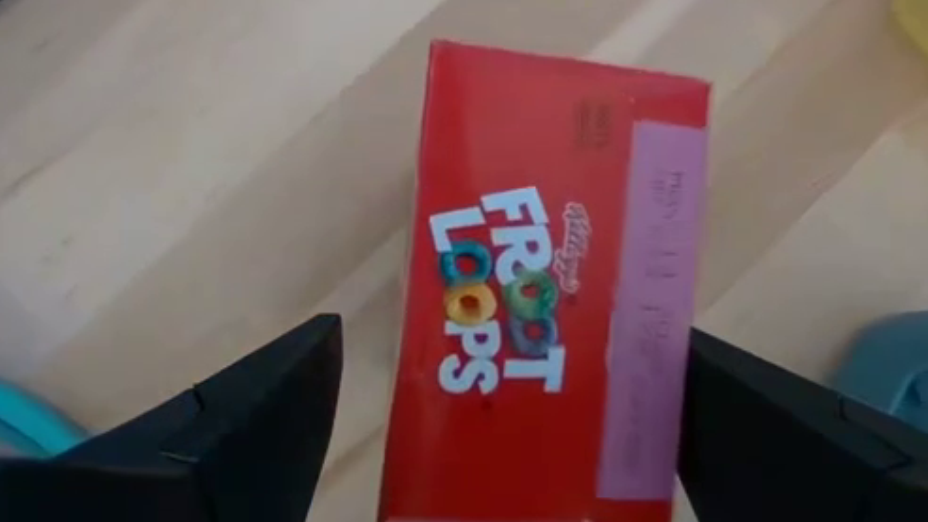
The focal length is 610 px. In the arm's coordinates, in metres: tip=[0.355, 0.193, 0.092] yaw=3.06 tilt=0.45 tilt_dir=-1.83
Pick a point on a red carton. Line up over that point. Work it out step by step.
Red carton: at (563, 157)
Where the gripper would land: (492, 342)
Gap right in the picture ≈ 0.006 m
Gap up in the picture ≈ 0.028 m
Picture right, in the arm's axes = (cos(yaw), sin(yaw)) = (cos(3.06), sin(3.06)) = (-0.997, 0.082)
Picture up, in the arm's axes = (-sin(yaw), cos(yaw)) = (-0.082, -0.997)
Move = gap right × picture right + gap up × picture up = 0.006 × (-0.997, 0.082) + 0.028 × (-0.082, -0.997) = (-0.008, -0.027) m
Goal = tip + move = (0.355, 0.193) + (-0.008, -0.027) = (0.347, 0.166) m
Length of the move = √((-0.008)² + (-0.027)²) = 0.028 m
Lined up already (within 0.02 m)? 0.028 ≥ 0.02, so no
